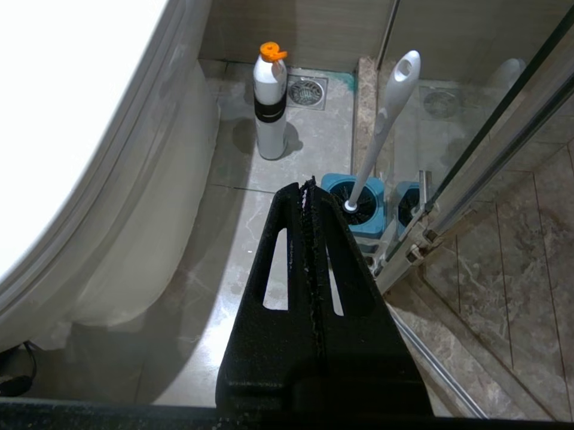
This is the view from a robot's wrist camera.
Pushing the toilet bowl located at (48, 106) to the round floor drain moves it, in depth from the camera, farther
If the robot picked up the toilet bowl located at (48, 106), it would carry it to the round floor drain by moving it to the right in the frame.
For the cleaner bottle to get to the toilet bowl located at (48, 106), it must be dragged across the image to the left.
